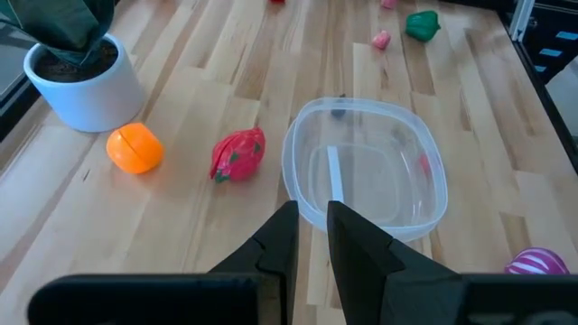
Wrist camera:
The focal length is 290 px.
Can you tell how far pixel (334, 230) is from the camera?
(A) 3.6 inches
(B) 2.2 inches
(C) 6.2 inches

(A) 3.6 inches

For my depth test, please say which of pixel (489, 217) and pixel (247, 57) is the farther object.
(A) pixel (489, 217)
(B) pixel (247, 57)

(B) pixel (247, 57)

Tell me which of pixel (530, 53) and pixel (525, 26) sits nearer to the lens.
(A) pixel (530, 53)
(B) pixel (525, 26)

(B) pixel (525, 26)

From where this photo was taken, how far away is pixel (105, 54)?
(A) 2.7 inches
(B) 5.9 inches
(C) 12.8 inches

(C) 12.8 inches

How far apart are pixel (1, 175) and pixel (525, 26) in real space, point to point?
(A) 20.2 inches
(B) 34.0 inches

(B) 34.0 inches

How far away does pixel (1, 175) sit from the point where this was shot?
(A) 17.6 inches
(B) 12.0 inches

(B) 12.0 inches

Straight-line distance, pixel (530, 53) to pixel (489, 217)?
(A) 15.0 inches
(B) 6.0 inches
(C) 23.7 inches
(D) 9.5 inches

(C) 23.7 inches

